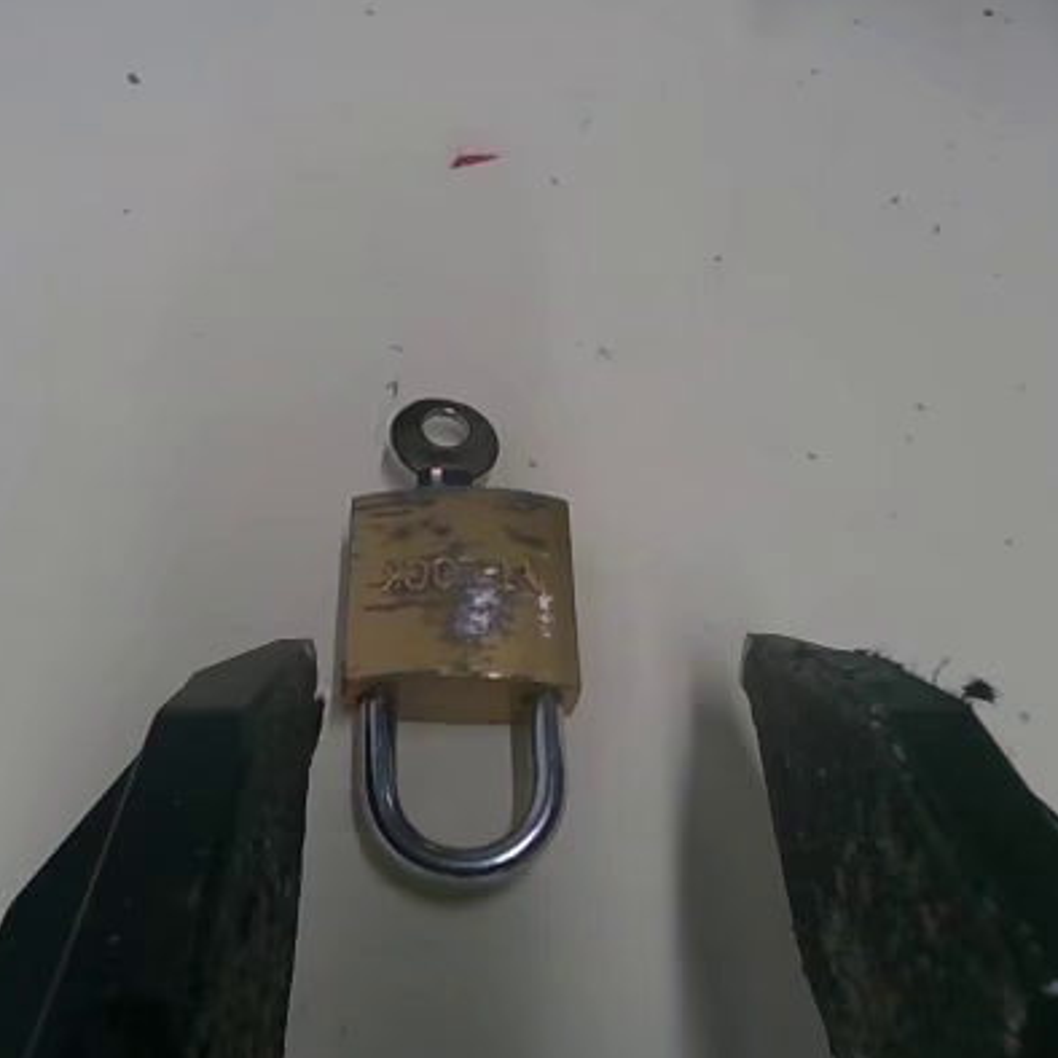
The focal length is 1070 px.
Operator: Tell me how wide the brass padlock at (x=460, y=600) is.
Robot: Approx. 2.2 centimetres
